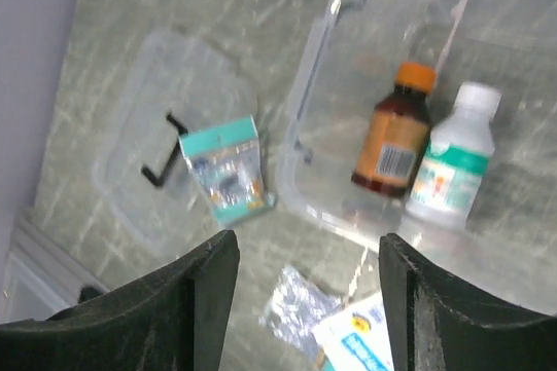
To get rid of the white bottle at <461, 147> with a single half-width crop, which side should I cut away, left or right?

Right

Sliding the white bottle at <461, 147> straight sideways out of the frame, which way is the longer trip, left or right?

Left

